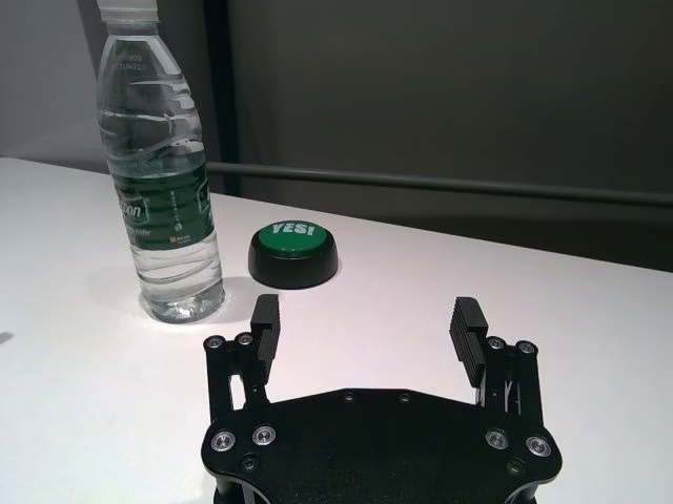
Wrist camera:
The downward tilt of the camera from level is 29°.
